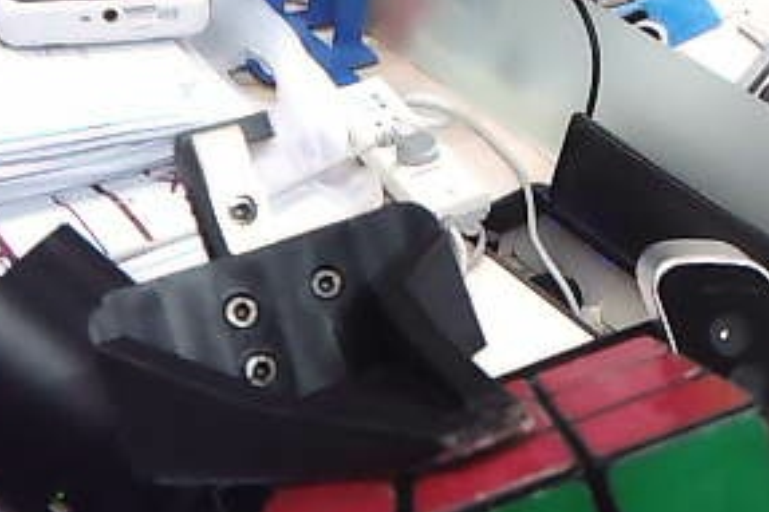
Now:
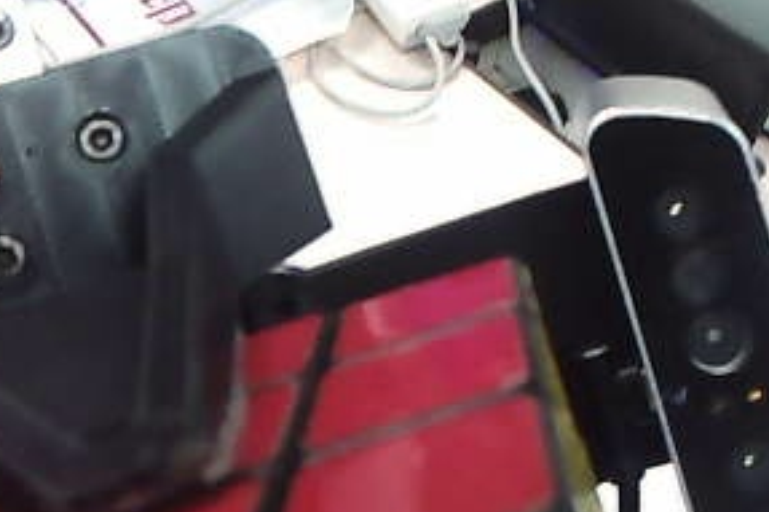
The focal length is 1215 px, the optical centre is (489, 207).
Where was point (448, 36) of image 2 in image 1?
[470, 226]
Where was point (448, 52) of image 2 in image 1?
[470, 241]
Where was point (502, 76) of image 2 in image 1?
[520, 263]
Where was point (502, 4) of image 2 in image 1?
[519, 195]
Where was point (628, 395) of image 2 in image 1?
moved
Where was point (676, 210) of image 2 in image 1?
moved
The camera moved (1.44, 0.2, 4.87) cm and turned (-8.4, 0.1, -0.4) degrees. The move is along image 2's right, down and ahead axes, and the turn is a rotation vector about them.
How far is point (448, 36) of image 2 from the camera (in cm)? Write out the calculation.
Same point in image 1: (470, 226)
Lens distortion: small
Without the rotation = (470, 226) rotated by (8.4, -0.1, 0.4) degrees = (468, 47)
Parallax in x = 468 − 448 = 20 px
Pixels from centre = 468 − 489 = -21 px
Depth = (focal length × move right − pixels from centre × move ahead) ÷ parallax = (1215 × 1.44 − (-21) × 4.87) ÷ 20 = (1749.6 − (-102.27)) ÷ 20 = 1851.87 ÷ 20 = 92.6 cm
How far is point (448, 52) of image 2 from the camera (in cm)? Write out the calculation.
Same point in image 1: (470, 241)
Lens distortion: small
Without the rotation = (470, 241) rotated by (8.4, -0.1, 0.4) degrees = (468, 62)
Parallax in x = 468 − 448 = 20 px
Pixels from centre = 468 − 489 = -21 px
Depth = (focal length × move right − pixels from centre × move ahead) ÷ parallax = (1215 × 1.44 − (-21) × 4.87) ÷ 20 = (1749.6 − (-102.27)) ÷ 20 = 1851.87 ÷ 20 = 92.6 cm
